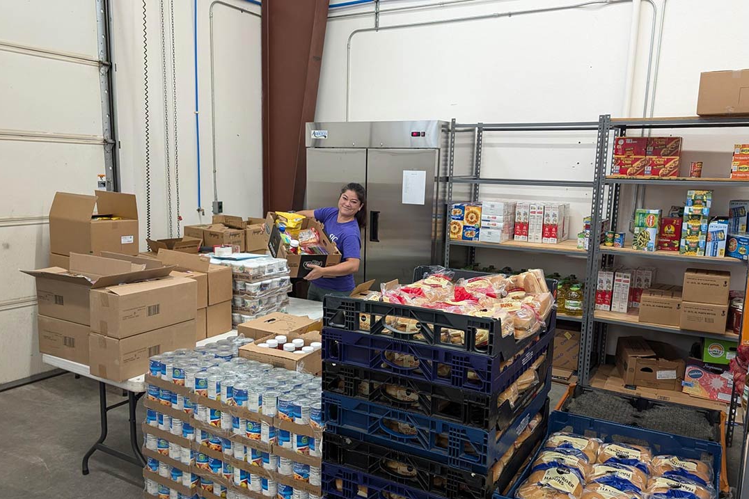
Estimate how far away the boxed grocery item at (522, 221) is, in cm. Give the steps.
Endpoints: (522, 201), (520, 241)
Actual span: about 31.4 cm
Span in the image = sqrt((522 - 520)^2 + (241 - 201)^2) = 40 px
Focal length: about 560 px
Depth = focal length * actual span / span in the image = 560 * 31.4 / 40 = 439.6 cm
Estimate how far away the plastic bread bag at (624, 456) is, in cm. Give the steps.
Endpoints: (599, 450), (651, 462)
Actual span: about 16.7 cm
Span in the image = sqrt((651 - 599)^2 + (462 - 450)^2) = 53 px
Depth = focal length * actual span / span in the image = 560 * 16.7 / 53 = 176.5 cm
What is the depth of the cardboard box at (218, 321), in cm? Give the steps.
Endpoints: (219, 303), (219, 334)
Actual span: about 17.2 cm
Span in the image = 334 - 303 = 31 px
Depth = focal length * actual span / span in the image = 560 * 17.2 / 31 = 310.7 cm
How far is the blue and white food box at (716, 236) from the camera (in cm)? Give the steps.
Endpoints: (718, 220), (714, 257)
Actual span: about 23.8 cm
Span in the image = sqrt((718 - 714)^2 + (257 - 220)^2) = 37 px
Depth = focal length * actual span / span in the image = 560 * 23.8 / 37 = 360.2 cm
